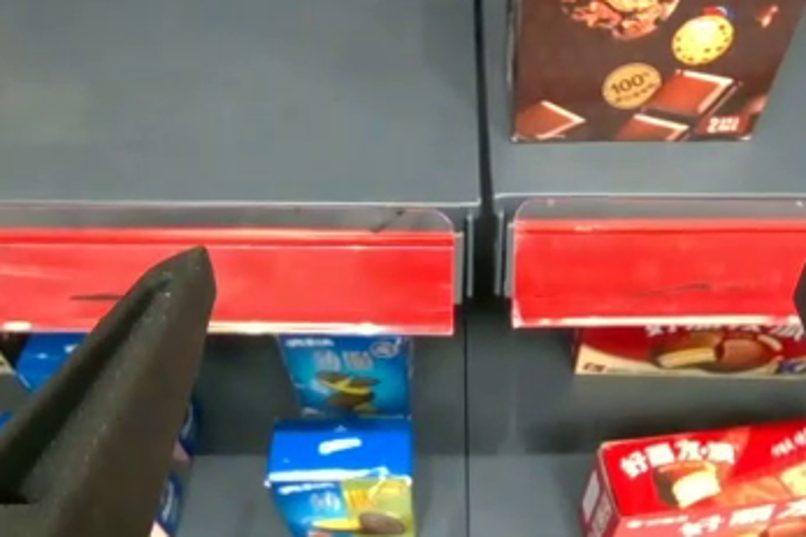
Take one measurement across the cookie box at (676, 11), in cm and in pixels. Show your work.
Real size ~ 9.2 cm
Edges: (512, 11), (800, 11)
Size in the image = 800 - 512 = 288 px
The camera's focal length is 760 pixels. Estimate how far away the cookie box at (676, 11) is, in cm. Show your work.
Depth = focal length * real size / size in the image = 760 * 9.2 / 288 = 24.3 cm
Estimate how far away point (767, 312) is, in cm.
27.6
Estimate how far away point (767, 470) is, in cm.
51.6
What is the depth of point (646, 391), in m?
0.661
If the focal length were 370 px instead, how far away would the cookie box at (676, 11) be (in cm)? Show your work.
Depth = focal length * real size / size in the image = 370 * 9.2 / 288 = 11.8 cm
